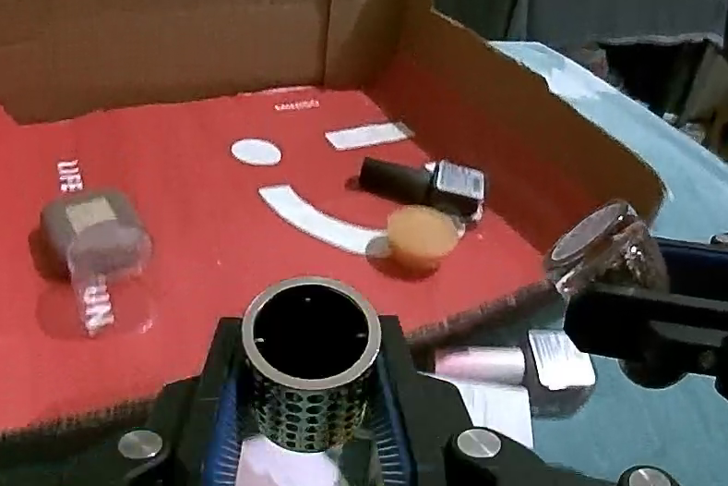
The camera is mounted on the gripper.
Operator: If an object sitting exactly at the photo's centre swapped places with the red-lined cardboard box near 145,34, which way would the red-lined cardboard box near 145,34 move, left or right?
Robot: Right.
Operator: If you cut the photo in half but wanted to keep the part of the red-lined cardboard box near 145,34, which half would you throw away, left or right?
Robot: Right.
